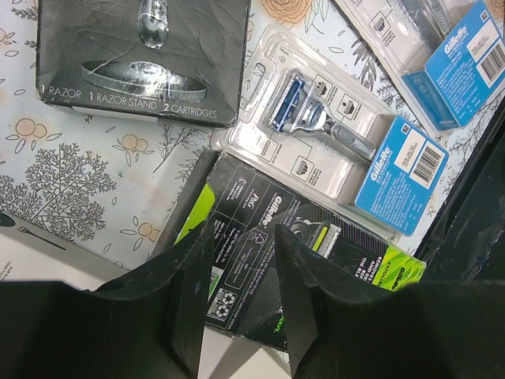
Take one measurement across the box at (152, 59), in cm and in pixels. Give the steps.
Real size ≈ 9.7 cm
Edge pixels: (37, 54), (243, 63)
Apparent size = √((243 − 37)² + (63 − 54)²) = 206 px
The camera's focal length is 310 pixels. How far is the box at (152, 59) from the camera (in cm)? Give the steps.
Depth = focal length × real size / apparent size = 310 × 9.7 / 206 = 14.6 cm
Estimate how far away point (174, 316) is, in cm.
6.8
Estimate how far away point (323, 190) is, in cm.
25.2
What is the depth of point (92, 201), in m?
0.203
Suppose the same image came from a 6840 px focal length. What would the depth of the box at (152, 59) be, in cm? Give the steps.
Depth = focal length × real size / apparent size = 6840 × 9.7 / 206 = 322.1 cm
